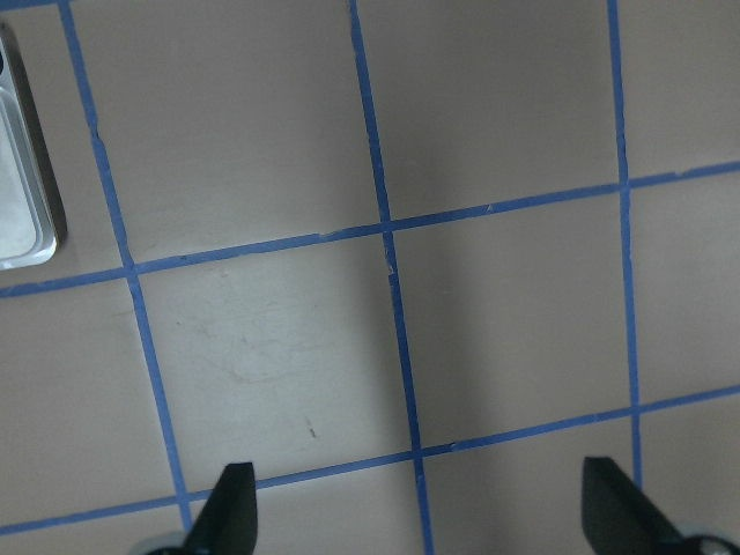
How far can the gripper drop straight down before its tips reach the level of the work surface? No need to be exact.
Approximately 36 centimeters.
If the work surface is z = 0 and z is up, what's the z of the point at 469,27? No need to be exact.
Approximately 0 centimeters.
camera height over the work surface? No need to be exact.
Approximately 51 centimeters.
